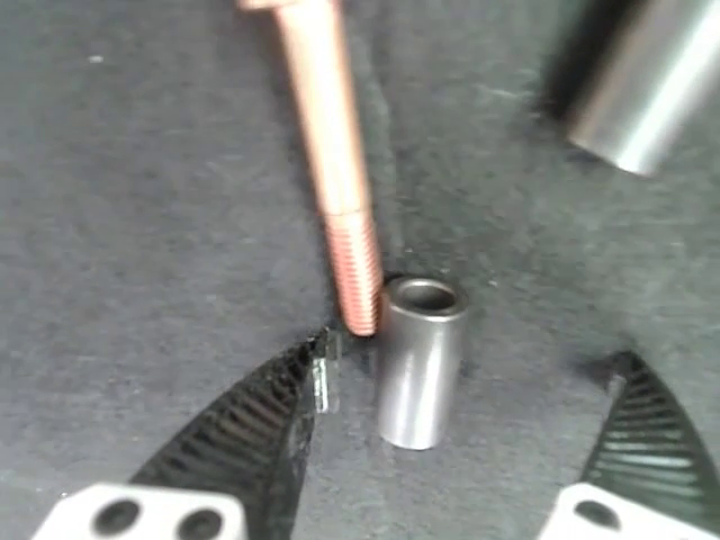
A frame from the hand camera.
How far does the bolt near (332, 169) lie from the point of view of this shot?
A) 43 cm
B) 21 cm
C) 10 cm
C
Of the surface at (591, 332) and the surface at (363, 65), which has the smaller depth?
A) the surface at (591, 332)
B) the surface at (363, 65)
B
In this picture, how far from the camera is the surface at (237, 207)?
A) 23 cm
B) 6 cm
C) 46 cm
D) 11 cm
D
distance camera the sleeve near (422, 360)
A) 6 cm
B) 3 cm
C) 12 cm
C
I need to know if the surface at (352, 329) is closer than 30 cm to the camera.
A) Yes
B) No
A
In this image, is the surface at (473, 272) over 20 cm away from the camera?
A) Yes
B) No
B
Depth of the surface at (381, 386) from the viewer?
A) 18 cm
B) 13 cm
C) 27 cm
D) 39 cm
B
Please verify whether the lens is less than 4.9 cm from the surface at (635, 357).
A) Yes
B) No
B
